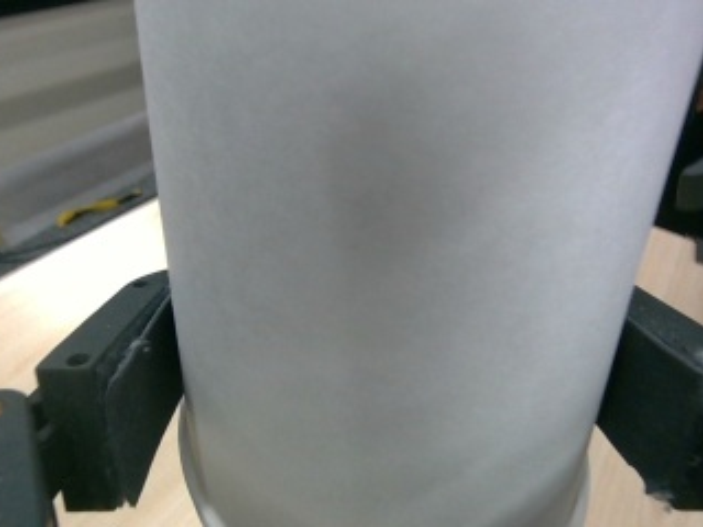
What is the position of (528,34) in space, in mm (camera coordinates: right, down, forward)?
(16, -20, 43)

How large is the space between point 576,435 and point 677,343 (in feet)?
0.063

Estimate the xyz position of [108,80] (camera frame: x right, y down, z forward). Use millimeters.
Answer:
(-771, -582, 1469)

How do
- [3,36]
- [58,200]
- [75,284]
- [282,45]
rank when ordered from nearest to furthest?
[282,45]
[75,284]
[3,36]
[58,200]

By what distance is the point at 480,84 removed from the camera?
0.044m

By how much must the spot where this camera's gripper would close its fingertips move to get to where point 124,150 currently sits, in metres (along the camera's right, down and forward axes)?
(-0.904, -0.455, 1.724)

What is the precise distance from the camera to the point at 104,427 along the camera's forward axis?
0.062 m

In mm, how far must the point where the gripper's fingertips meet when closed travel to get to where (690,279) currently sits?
491

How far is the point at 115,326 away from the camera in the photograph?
0.230 ft

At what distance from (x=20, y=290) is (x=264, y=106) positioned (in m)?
0.467

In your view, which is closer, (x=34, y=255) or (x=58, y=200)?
(x=34, y=255)

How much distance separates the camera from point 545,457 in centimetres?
6.8

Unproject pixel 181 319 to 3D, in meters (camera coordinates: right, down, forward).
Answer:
(-0.025, 0.008, 0.068)

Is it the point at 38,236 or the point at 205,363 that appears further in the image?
the point at 38,236

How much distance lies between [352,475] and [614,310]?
0.133ft

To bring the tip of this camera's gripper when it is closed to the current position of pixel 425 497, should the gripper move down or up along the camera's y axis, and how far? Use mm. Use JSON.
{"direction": "down", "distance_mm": 24}

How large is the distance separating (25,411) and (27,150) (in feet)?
5.270

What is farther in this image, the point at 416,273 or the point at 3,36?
the point at 3,36

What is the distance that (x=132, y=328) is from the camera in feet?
0.233

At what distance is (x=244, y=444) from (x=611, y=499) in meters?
0.334

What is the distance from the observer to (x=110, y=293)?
16.51 inches

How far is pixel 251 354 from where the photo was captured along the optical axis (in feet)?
0.195

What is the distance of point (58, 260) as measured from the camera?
446 mm

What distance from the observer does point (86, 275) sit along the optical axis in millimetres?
433

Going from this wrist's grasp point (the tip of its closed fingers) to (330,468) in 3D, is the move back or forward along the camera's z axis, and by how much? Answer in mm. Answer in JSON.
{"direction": "back", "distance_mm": 50}

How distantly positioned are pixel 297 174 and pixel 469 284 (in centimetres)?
2.2

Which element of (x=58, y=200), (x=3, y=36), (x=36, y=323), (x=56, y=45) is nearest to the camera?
(x=36, y=323)
